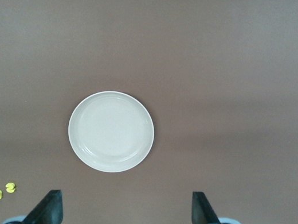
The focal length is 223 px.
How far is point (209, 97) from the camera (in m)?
0.522
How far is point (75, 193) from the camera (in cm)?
58.4
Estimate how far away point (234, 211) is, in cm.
59.9
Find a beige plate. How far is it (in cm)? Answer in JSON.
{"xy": [111, 131], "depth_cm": 53.5}
